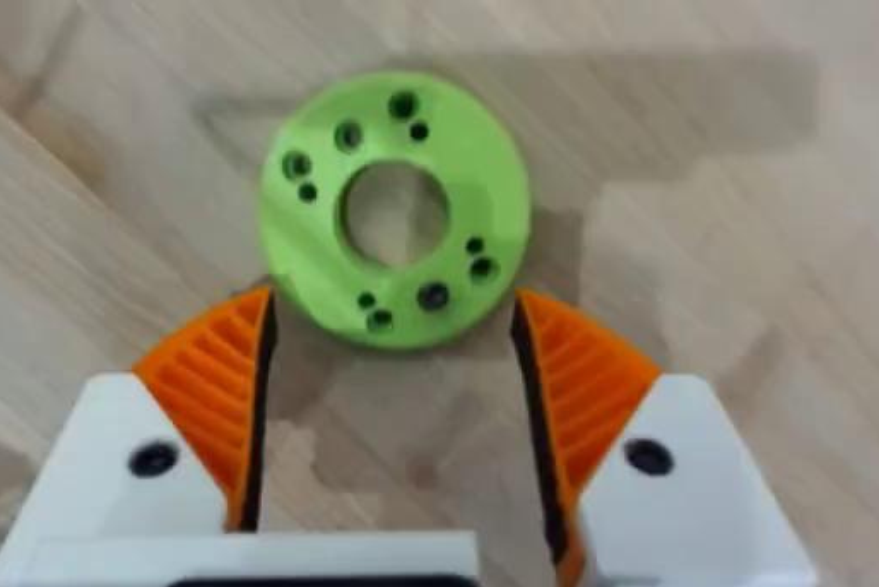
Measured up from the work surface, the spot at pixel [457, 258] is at 1.9 cm.
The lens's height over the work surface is 22.0 cm.
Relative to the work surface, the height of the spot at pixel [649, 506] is 15.1 cm.
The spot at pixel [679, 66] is 0.0 cm above the work surface.
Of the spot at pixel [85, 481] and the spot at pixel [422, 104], the spot at pixel [85, 481] is higher.
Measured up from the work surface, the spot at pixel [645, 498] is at 15.0 cm.
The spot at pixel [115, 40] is 0.0 cm above the work surface.
